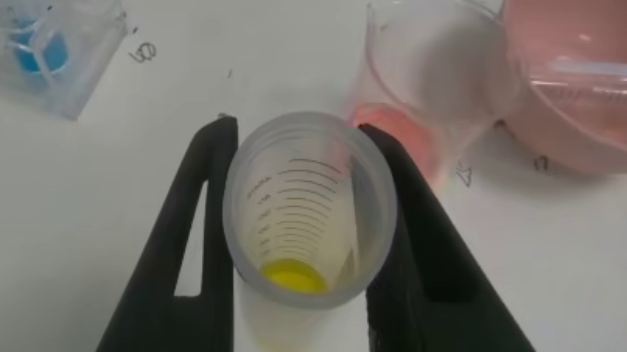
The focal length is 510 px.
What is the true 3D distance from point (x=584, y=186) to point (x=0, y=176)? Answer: 377 mm
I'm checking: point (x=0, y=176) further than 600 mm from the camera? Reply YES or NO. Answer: NO
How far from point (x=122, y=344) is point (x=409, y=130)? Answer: 298 mm
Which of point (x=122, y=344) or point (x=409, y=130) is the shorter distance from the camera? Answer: point (x=122, y=344)
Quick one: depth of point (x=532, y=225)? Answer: 339 mm
